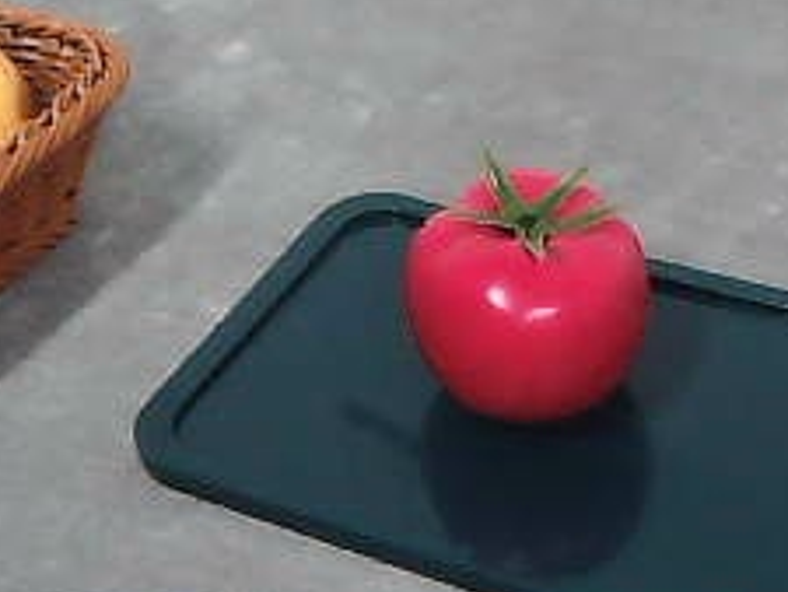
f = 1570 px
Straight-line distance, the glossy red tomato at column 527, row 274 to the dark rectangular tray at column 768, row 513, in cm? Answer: 10.4 centimeters
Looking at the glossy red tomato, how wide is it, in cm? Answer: 7.5 centimeters
